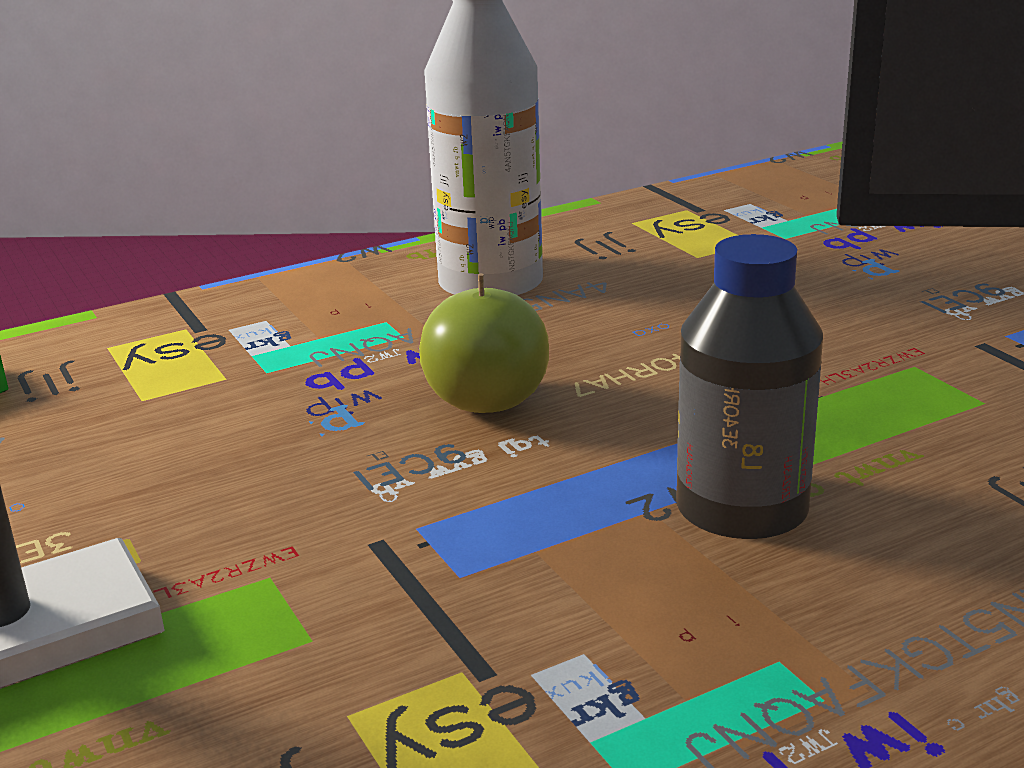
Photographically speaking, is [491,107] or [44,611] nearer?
[44,611]

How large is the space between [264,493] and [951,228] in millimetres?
467

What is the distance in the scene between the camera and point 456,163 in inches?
27.35

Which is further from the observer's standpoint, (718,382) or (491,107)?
(491,107)

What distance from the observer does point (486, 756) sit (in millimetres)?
410

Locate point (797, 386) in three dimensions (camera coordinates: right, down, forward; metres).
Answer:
(0.106, 0.001, 0.484)

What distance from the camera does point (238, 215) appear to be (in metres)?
3.02

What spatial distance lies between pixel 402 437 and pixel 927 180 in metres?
0.26

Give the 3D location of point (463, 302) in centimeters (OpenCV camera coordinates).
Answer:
(-2.2, -3.7, 58.9)

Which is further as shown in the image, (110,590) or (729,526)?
(729,526)

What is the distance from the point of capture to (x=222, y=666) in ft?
1.49

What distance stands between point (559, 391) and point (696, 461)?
131mm

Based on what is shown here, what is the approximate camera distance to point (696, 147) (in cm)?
288.8

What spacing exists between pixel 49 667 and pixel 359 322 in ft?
0.97

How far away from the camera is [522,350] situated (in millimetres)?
581

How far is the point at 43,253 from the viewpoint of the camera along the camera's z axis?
2.98 m

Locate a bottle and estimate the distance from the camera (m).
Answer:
[748,394], 0.482 m

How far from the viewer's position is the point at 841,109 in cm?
283.1
